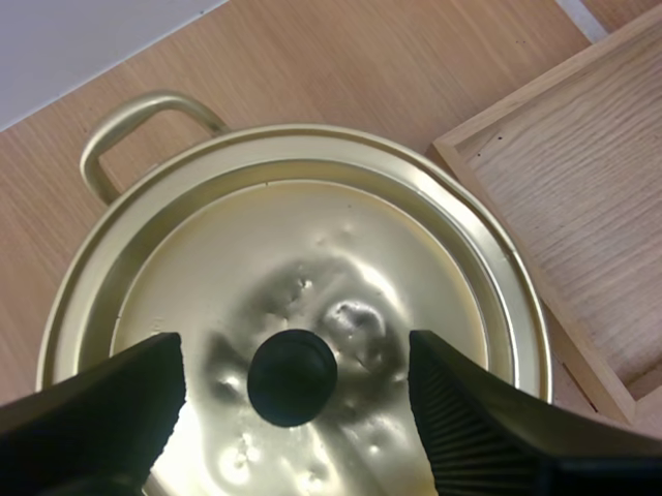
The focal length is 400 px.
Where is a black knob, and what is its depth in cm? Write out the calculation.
Position in the image: (293, 372)
Endpoints: (265, 419), (316, 335)
Size in pixels = sqrt((316 - 265)^2 + (419 - 335)^2) = 98 px
True size: about 2.9 cm
Distance = focal length * true size / size in pixels = 400 * 2.9 / 98 = 11.8 cm
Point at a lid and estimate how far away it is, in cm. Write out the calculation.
Position in the image: (321, 229)
Endpoints: (52, 311), (539, 308)
Size in pixels = sqrt((539 - 52)^2 + (311 - 308)^2) = 487 px
True size: about 17.0 cm
Distance = focal length * true size / size in pixels = 400 * 17.0 / 487 = 14.0 cm
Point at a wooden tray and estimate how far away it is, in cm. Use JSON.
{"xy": [562, 157], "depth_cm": 21.6}
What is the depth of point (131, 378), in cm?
8.9
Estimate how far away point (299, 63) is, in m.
0.238
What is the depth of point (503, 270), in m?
0.142
